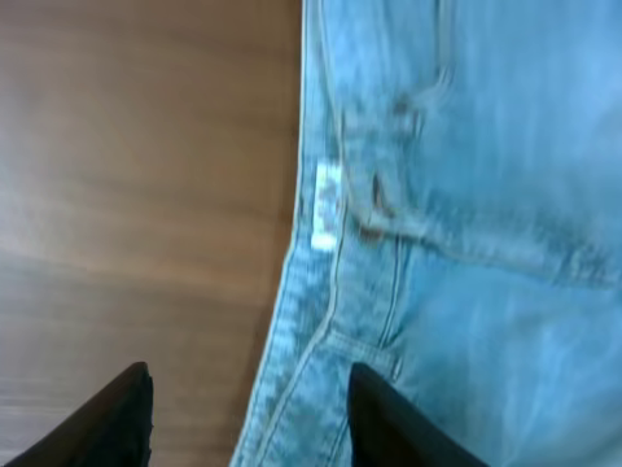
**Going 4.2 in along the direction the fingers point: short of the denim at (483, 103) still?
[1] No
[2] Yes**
[2]

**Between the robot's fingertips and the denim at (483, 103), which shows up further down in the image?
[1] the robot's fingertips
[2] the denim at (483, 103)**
[1]

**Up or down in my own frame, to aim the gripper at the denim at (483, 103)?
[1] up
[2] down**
[1]

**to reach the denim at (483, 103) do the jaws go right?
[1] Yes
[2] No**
[1]

